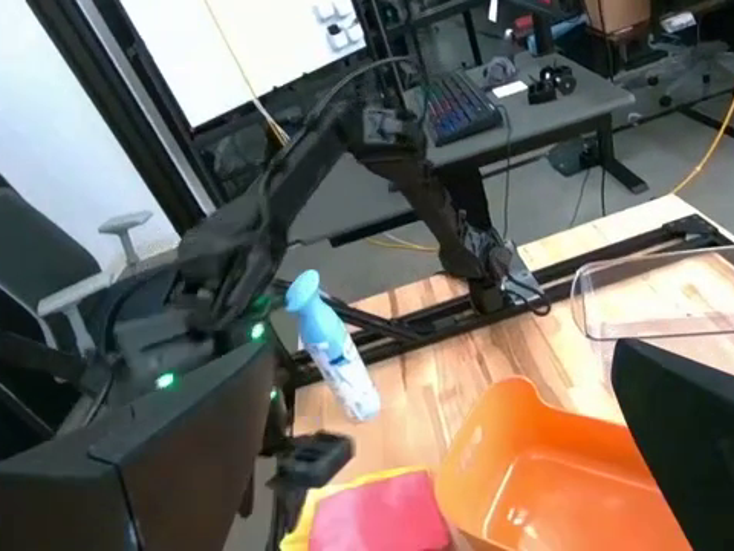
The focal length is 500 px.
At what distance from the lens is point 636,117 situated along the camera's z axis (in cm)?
332.3

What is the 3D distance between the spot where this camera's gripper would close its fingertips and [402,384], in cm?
69.8

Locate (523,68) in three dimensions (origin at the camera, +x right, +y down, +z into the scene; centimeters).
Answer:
(45.4, -59.9, 140.0)

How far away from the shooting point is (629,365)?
0.318 ft

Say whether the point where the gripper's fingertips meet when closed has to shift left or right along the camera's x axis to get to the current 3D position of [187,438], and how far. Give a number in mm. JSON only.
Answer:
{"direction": "left", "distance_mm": 44}

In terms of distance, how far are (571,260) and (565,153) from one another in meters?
2.400

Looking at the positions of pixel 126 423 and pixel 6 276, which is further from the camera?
pixel 6 276

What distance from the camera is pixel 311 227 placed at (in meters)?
1.271

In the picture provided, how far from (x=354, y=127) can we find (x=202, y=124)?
9.762 feet

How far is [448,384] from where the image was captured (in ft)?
2.466

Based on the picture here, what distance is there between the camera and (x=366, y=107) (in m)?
0.519

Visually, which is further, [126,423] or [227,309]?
[227,309]

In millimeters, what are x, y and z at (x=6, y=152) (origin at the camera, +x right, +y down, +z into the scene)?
(-1804, -618, 2599)

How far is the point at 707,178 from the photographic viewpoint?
2502 mm

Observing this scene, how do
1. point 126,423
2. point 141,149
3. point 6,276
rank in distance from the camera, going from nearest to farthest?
point 126,423 < point 141,149 < point 6,276

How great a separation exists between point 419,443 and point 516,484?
15.2 centimetres

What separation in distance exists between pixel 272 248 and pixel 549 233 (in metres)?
2.300

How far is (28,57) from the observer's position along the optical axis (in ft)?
8.160

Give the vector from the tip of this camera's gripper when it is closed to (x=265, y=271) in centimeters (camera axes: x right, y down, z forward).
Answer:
(-10.1, -2.2, 30.8)

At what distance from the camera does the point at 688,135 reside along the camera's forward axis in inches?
115.90

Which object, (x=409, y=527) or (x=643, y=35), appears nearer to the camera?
(x=409, y=527)

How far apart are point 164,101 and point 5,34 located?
79.8 centimetres

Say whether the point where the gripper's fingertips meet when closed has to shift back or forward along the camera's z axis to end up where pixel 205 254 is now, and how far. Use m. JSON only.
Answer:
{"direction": "forward", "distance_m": 0.297}

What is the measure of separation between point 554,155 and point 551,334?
2.625 m

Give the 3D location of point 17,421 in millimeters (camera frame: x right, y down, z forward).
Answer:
(-1467, 615, 2169)

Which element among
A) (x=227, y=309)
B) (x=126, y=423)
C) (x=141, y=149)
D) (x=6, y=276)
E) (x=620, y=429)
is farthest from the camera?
(x=6, y=276)

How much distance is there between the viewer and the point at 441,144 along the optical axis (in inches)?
43.67
